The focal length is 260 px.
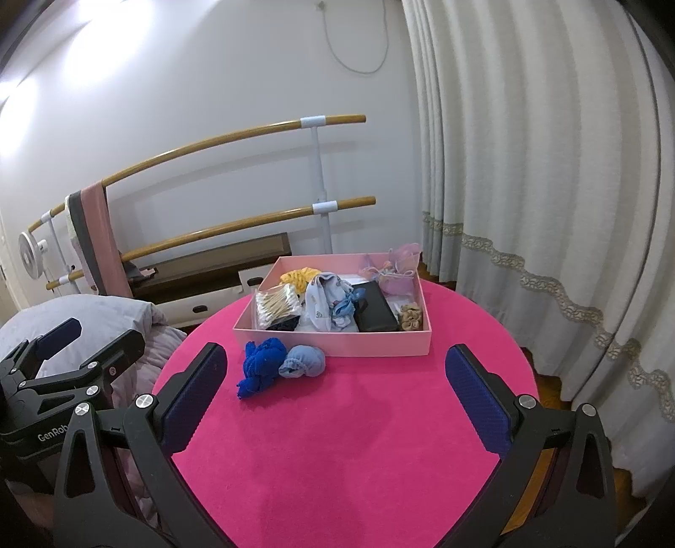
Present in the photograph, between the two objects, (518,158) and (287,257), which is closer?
(287,257)

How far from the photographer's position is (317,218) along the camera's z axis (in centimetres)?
170.4

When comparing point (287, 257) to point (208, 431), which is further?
point (287, 257)

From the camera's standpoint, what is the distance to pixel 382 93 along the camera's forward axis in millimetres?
1400

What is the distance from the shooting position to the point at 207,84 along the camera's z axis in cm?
111.8

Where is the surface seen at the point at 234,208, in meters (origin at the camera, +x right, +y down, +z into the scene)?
(-0.641, -0.393, 1.544)

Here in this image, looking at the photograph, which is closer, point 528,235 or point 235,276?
point 528,235

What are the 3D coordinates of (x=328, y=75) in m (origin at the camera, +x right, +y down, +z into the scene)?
(-0.043, -1.202, 1.278)

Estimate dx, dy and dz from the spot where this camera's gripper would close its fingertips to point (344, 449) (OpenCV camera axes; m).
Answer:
(0.008, 0.158, 0.105)

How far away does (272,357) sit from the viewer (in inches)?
12.27

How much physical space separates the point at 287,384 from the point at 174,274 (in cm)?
137.3

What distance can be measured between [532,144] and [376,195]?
1.141 meters

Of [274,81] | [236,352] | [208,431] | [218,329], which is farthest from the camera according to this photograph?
[274,81]

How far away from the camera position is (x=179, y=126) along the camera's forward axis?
1.190 metres

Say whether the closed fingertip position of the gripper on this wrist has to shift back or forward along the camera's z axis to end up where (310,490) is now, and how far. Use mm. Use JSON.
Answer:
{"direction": "forward", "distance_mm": 64}

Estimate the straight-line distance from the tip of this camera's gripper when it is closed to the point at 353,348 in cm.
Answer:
22.9

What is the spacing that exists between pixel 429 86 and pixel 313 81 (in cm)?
68.9

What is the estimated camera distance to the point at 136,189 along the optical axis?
1.287 meters

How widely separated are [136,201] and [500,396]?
192.7cm

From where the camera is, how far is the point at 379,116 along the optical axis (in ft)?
4.842

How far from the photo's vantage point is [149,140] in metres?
1.163

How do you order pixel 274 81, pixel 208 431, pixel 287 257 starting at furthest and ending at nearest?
pixel 274 81, pixel 287 257, pixel 208 431

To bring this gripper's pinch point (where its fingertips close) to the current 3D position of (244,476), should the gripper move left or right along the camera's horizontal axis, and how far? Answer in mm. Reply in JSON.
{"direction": "left", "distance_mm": 101}

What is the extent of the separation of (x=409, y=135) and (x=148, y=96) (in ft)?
5.821

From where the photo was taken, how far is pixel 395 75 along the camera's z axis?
1347mm

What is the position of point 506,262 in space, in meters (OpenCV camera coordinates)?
(0.833, -0.037, 1.072)

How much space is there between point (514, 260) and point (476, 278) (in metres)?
0.348
